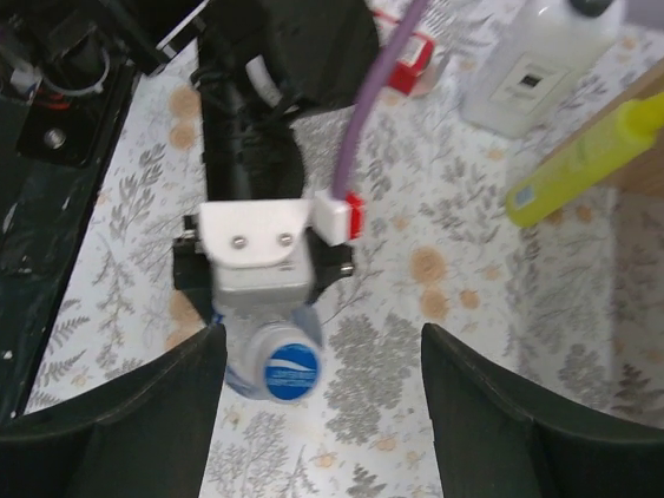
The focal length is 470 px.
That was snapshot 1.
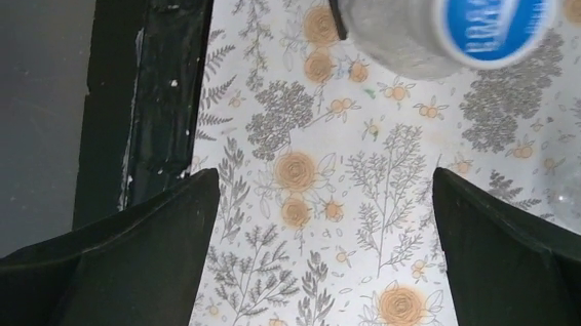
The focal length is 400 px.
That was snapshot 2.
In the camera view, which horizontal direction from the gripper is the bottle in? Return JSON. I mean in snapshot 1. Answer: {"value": "right"}
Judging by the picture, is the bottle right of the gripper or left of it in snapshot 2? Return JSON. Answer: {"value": "right"}
